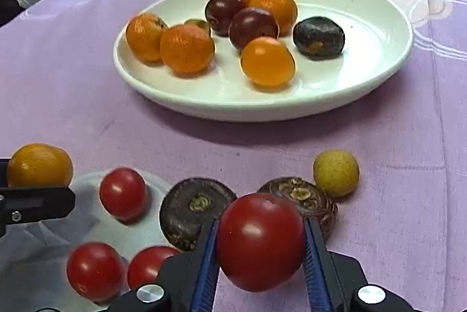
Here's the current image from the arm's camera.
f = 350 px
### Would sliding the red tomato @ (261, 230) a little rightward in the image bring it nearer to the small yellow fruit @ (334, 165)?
yes

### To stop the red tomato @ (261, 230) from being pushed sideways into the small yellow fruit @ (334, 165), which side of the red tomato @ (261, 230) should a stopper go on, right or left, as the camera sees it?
right

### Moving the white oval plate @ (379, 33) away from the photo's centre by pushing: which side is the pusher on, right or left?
left

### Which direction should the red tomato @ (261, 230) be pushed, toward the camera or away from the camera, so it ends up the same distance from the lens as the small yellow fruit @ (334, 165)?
away from the camera

